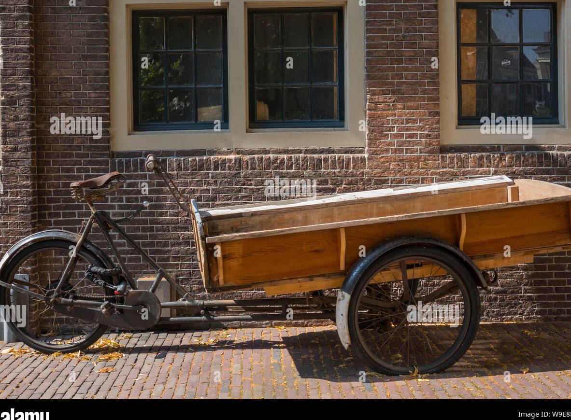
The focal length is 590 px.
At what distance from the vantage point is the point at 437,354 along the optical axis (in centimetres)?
481

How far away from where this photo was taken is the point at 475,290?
171 inches

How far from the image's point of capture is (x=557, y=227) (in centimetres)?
444

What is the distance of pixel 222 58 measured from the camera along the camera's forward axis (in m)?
6.08

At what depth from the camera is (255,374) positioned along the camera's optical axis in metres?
4.52

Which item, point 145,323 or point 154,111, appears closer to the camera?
point 145,323

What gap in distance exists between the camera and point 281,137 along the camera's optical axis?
5967 mm

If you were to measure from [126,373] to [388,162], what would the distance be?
313 cm

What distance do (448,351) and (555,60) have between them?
3470 mm

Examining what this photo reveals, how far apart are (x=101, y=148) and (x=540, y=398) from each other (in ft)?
14.5

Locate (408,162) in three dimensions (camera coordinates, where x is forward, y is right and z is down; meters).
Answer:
(5.88, 1.23, -0.47)

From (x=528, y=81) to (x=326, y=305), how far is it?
3289 millimetres

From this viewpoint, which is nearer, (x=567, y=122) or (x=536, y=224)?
(x=536, y=224)

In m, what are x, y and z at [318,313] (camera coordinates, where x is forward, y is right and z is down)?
(5.00, 0.28, 0.87)

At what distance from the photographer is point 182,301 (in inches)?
199

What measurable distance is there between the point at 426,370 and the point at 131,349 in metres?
2.56

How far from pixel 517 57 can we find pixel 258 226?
3492mm

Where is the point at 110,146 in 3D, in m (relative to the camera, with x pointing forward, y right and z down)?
(5.92, -1.75, -0.64)

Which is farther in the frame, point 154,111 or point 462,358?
point 154,111

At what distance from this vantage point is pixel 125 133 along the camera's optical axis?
5.94 meters

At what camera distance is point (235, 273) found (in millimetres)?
4193
